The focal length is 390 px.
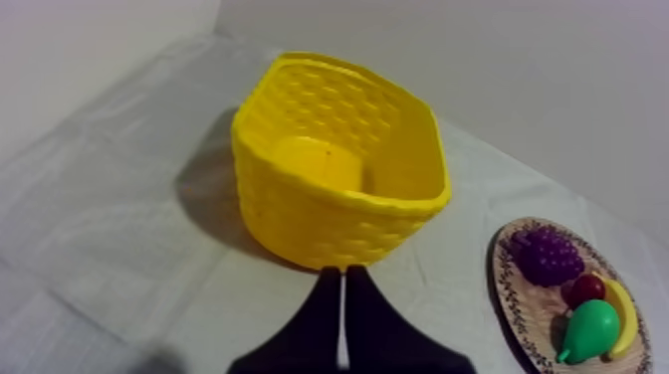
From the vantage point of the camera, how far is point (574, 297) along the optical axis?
40.8 centimetres

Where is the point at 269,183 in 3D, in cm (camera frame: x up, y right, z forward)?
(0.5, -4.6, 27.4)

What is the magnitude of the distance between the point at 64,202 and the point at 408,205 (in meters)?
0.31

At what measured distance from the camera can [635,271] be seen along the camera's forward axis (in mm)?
526

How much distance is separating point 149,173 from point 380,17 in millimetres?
470

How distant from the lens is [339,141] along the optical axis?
0.49 m

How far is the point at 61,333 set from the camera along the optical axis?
215 mm

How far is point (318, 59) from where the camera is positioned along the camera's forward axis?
0.43 meters

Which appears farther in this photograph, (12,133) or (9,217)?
(12,133)

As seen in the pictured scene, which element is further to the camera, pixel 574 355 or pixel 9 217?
pixel 574 355

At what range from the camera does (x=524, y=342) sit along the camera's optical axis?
33.7 cm

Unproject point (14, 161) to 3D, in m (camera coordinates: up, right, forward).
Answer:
(0.031, -0.343, 0.307)

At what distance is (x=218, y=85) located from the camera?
53.4cm

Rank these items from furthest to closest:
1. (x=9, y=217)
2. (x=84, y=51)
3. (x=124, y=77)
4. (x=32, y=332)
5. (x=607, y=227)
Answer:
1. (x=607, y=227)
2. (x=124, y=77)
3. (x=84, y=51)
4. (x=9, y=217)
5. (x=32, y=332)

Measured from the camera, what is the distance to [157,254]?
0.30 metres

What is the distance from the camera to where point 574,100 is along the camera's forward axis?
60.0 centimetres

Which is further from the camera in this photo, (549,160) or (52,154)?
(549,160)

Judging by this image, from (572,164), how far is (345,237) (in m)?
0.60

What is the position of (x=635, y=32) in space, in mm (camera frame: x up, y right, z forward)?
(290, 552, 499)

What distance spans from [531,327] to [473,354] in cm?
8.9

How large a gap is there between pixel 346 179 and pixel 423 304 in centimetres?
17.9

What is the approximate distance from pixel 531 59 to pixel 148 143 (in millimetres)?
614

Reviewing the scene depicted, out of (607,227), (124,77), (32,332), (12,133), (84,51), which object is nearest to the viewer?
(32,332)
